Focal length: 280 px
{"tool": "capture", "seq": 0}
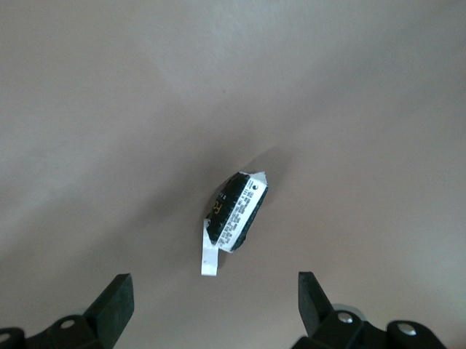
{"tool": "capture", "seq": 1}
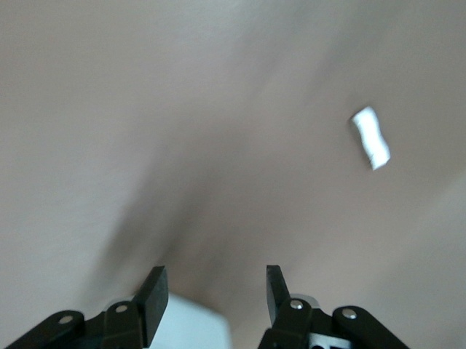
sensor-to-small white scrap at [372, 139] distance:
32.7 centimetres.
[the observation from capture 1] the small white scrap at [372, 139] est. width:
2.4 centimetres.
